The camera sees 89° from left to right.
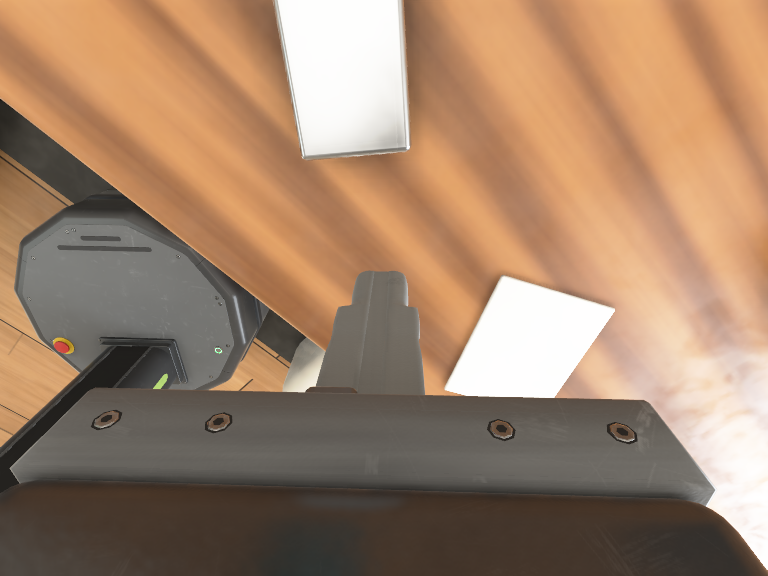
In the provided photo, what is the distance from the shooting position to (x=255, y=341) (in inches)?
49.07

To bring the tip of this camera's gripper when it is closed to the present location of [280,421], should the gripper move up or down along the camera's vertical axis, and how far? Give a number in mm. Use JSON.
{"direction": "down", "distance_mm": 22}

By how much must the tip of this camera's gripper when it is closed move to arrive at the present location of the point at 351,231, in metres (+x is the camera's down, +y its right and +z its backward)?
(-0.036, -0.019, -0.071)

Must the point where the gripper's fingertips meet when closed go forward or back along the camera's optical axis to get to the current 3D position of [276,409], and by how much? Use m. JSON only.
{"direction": "back", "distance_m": 0.091}

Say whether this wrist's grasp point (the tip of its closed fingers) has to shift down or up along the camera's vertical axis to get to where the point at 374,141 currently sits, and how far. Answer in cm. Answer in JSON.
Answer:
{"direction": "up", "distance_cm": 6.5}

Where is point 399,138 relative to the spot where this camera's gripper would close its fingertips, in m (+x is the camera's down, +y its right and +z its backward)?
(-0.066, 0.008, -0.005)

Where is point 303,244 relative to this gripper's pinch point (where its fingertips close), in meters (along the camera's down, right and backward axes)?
(-0.028, -0.049, -0.076)

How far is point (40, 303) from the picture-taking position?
872 mm

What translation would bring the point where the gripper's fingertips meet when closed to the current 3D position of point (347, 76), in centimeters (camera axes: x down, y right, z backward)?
(-8.8, -1.4, 0.6)

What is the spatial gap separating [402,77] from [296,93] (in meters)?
0.04

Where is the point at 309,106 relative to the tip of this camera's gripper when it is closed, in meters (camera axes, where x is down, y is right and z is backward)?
(-0.078, -0.030, 0.000)

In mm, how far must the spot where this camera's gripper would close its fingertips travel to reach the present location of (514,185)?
109

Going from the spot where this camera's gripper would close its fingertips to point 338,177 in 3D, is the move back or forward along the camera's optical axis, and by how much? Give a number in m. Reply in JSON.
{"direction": "forward", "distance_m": 0.056}

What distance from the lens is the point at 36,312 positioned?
884mm

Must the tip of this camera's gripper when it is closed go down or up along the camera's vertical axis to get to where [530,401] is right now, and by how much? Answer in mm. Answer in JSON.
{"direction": "down", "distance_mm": 20}

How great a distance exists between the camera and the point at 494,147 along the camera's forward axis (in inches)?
8.24

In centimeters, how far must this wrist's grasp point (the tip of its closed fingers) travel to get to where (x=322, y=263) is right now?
9.1

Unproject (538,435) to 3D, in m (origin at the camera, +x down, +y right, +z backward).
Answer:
(0.025, 0.027, -0.067)

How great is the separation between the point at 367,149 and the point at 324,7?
2.10 inches

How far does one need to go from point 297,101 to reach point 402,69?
4.5 centimetres
